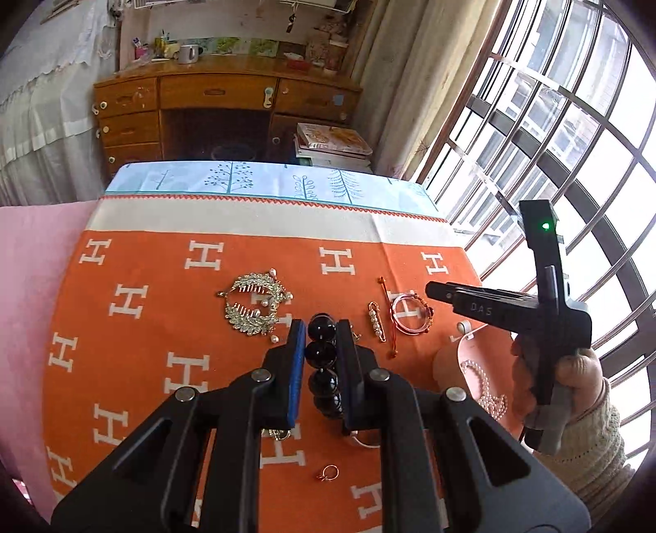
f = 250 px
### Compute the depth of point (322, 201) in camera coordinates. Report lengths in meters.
0.416 meters, roughly.

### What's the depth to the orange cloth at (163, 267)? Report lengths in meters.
About 0.267 meters from the camera.

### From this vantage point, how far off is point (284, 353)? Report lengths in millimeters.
The depth is 90 millimeters.

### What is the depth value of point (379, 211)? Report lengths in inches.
It's roughly 17.1 inches from the lens.

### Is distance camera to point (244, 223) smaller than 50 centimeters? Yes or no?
yes

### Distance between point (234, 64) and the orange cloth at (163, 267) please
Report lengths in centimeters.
Looks like 100.6 centimeters.

